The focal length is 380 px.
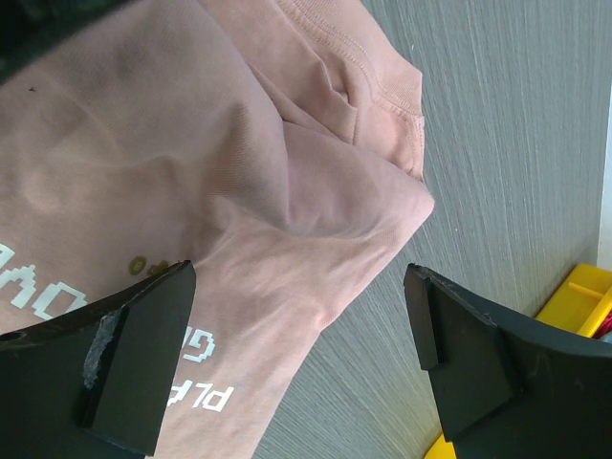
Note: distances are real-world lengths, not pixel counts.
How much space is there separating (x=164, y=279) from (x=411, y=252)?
0.21m

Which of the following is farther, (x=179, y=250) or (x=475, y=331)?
(x=179, y=250)

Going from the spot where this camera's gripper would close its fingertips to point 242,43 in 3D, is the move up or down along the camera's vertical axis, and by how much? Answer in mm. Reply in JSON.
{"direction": "up", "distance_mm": 101}

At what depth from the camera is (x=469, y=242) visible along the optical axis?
1.098ft

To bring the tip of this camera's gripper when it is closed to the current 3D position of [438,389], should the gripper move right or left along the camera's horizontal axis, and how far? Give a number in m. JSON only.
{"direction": "right", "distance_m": 0.045}

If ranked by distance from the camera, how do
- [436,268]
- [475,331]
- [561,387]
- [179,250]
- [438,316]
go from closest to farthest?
[561,387], [475,331], [438,316], [179,250], [436,268]

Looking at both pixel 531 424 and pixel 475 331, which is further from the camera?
pixel 475 331

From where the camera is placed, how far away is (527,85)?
0.31 meters

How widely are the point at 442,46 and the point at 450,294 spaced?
0.629ft

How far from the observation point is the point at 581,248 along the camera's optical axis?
0.51 meters

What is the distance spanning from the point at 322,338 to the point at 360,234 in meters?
0.11

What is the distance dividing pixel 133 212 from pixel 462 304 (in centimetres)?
12.9

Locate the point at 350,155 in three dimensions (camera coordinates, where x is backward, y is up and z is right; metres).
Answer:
(-0.174, 0.034, 0.020)

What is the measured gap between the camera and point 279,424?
26.6 cm

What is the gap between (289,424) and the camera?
0.27 m

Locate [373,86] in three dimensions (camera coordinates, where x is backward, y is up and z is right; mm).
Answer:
(-202, 77, 36)

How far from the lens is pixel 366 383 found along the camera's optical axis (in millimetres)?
315

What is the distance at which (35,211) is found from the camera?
138 millimetres

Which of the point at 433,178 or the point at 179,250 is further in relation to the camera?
the point at 433,178

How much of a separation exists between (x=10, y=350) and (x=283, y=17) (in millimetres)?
166

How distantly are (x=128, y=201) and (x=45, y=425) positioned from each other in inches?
3.89

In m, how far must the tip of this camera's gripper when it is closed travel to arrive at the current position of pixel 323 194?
0.04

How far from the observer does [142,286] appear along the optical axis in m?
0.12

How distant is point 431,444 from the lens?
0.43 meters

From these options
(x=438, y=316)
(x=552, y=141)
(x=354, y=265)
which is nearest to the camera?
(x=438, y=316)

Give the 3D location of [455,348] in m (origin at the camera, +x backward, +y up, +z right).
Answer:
(-0.105, -0.034, 0.042)

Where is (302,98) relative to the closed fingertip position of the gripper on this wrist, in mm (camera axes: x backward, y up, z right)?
(-32, 81, 0)
